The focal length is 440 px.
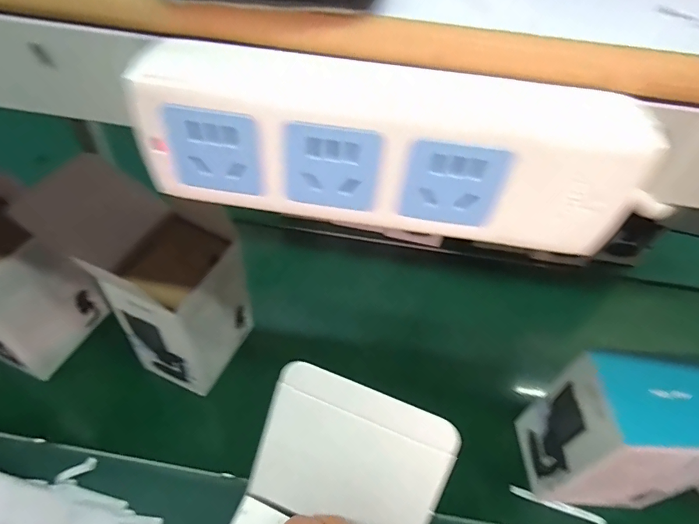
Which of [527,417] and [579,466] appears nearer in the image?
[579,466]

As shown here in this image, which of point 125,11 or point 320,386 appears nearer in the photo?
point 125,11

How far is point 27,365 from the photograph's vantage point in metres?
0.653

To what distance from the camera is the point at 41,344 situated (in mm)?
654

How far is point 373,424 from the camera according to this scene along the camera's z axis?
0.345 m

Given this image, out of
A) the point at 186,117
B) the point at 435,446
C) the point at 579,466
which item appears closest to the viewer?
the point at 186,117

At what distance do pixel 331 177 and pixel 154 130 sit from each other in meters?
0.062

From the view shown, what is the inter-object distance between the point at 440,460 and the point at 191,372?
43.8 cm

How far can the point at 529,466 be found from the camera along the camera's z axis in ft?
2.134

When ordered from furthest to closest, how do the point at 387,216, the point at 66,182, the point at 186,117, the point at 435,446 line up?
the point at 66,182, the point at 435,446, the point at 387,216, the point at 186,117

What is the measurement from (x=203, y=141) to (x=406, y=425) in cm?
27.1

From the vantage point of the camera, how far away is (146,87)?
13.3 cm

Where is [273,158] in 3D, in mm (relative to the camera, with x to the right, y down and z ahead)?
(-26, -36, 150)

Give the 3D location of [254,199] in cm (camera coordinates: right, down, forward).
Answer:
(-3.7, -2.4, 16.6)

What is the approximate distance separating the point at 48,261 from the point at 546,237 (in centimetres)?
65.3

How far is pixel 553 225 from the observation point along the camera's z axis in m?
0.157

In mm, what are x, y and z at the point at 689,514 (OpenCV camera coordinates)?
(558, 415, 740)

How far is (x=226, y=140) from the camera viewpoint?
0.147 metres

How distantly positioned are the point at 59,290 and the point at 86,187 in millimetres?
166

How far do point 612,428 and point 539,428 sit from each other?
16.4cm

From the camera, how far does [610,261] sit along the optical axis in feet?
3.063

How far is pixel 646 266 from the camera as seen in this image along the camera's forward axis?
37.62 inches
